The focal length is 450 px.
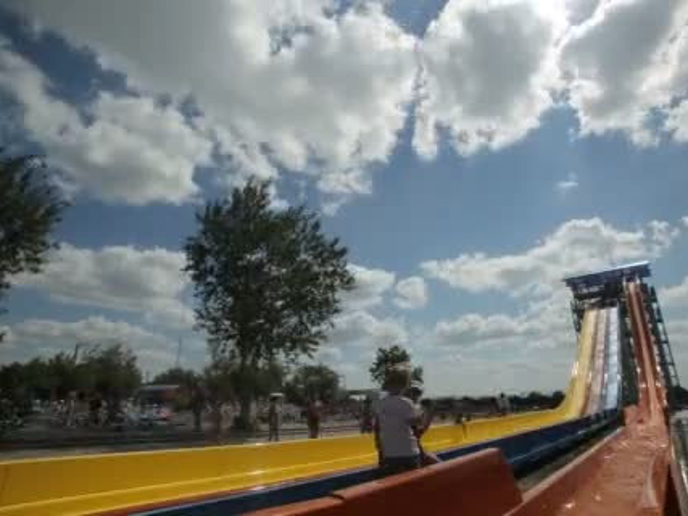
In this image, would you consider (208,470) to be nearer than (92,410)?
Yes

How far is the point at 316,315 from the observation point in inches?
993

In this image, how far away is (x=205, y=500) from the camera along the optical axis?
402cm

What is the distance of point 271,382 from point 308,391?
1372 inches

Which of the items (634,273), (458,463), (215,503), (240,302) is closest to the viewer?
(458,463)

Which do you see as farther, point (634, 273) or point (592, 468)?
point (634, 273)

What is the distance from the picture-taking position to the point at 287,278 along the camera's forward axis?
24182 mm

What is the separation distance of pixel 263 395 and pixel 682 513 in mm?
38580

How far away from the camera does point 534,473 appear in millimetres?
8576

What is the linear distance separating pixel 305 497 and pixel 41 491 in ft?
8.19

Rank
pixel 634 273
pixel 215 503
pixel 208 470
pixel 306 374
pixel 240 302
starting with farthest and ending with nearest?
pixel 306 374 > pixel 634 273 > pixel 240 302 > pixel 208 470 > pixel 215 503

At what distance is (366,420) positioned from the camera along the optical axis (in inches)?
768

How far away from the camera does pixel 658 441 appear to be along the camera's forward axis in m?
10.3

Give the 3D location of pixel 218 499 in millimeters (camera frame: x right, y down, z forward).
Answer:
(-1132, 2186, 4127)

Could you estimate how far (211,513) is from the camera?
4007 millimetres

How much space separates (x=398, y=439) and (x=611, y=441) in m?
8.28

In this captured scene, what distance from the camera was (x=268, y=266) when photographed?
2414 centimetres

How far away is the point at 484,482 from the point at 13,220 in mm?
18798

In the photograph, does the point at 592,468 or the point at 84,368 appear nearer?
the point at 592,468

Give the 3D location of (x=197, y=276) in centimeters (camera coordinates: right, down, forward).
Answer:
(-769, 99, 2405)

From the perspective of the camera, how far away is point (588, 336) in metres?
30.3

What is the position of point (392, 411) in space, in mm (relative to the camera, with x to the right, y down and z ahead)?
(456, 1436, 4185)

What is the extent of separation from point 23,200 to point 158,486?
15833 millimetres
